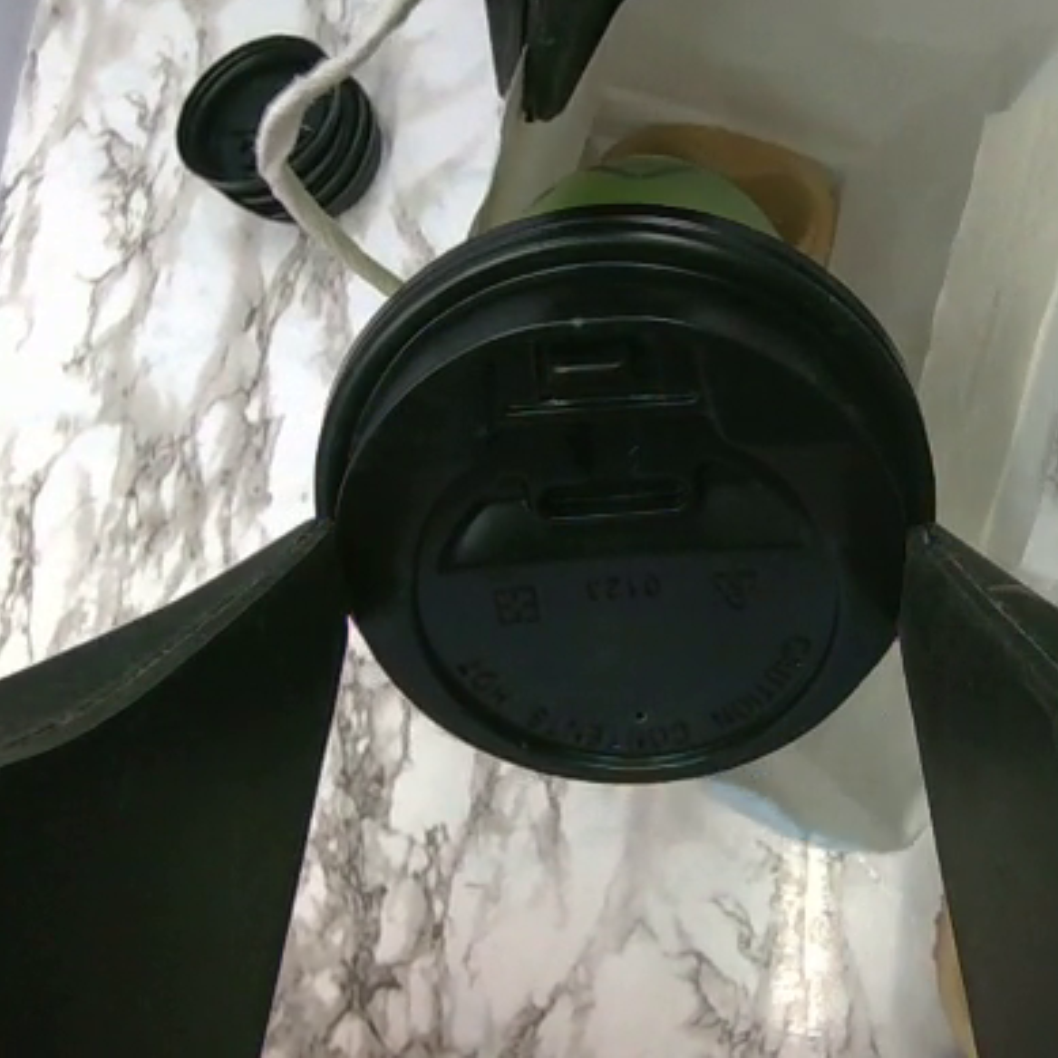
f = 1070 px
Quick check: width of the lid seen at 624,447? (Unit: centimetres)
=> 7.8 cm or so.
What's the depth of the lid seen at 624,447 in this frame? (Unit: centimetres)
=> Somewhere near 13.5 cm.
